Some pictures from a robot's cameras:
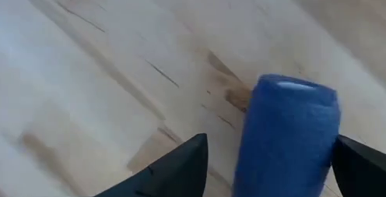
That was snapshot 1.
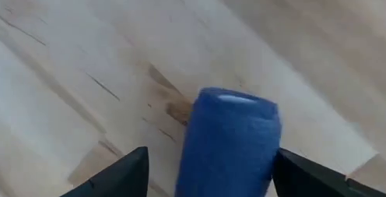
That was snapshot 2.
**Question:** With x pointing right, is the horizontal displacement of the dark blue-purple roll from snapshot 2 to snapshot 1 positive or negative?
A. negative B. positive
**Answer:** B

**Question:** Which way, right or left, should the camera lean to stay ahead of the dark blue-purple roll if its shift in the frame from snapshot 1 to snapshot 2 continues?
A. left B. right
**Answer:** A

